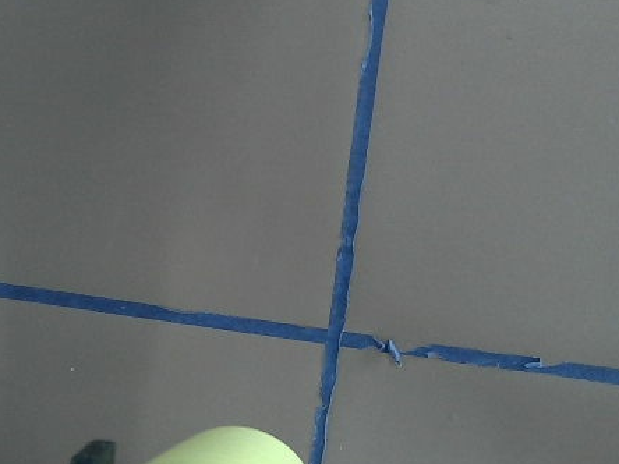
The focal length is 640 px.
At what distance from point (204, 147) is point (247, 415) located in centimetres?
17.2

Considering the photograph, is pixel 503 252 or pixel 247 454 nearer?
pixel 247 454

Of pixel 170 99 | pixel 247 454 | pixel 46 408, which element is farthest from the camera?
pixel 46 408

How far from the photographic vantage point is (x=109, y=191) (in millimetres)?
390

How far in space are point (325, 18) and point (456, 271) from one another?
0.543 feet

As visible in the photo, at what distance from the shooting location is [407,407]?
40.4 centimetres

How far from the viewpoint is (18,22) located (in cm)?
37.8

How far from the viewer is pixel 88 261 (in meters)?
0.395

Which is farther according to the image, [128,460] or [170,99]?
[128,460]

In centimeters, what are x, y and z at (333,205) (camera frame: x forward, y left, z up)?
(38.8, -1.4, 1.6)

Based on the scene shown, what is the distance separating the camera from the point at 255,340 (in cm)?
40.0

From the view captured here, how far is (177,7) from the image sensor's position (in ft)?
1.231

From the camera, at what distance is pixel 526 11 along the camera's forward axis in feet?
1.224

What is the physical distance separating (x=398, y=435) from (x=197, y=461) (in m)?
0.253

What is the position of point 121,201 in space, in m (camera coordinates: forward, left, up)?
(0.390, 0.115, 0.019)

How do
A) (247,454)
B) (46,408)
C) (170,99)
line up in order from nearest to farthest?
(247,454) < (170,99) < (46,408)

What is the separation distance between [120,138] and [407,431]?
0.254 metres

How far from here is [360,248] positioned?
39.2cm

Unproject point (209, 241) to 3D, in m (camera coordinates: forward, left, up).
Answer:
(0.392, 0.061, -0.006)

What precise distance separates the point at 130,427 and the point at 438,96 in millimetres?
281

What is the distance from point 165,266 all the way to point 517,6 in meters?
0.252

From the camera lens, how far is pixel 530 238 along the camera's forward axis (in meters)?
0.389
